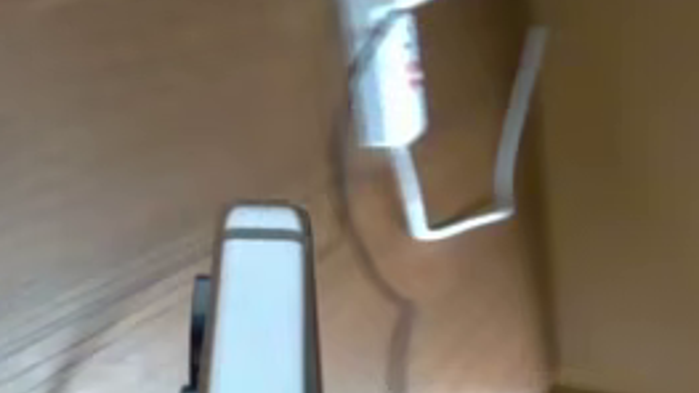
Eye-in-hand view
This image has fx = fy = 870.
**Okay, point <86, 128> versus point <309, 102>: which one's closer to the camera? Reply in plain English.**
Point <86, 128> is nearer.

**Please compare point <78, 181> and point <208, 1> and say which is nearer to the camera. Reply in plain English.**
That's point <78, 181>.

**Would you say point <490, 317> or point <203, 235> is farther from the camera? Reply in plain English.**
Point <490, 317>, by depth.

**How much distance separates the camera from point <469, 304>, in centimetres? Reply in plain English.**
I'd say 84.3 centimetres.

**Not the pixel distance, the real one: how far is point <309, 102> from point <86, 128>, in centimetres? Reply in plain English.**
They're about 20.6 centimetres apart.

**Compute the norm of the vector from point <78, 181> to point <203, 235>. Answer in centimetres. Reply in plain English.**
I'd say 10.1 centimetres.

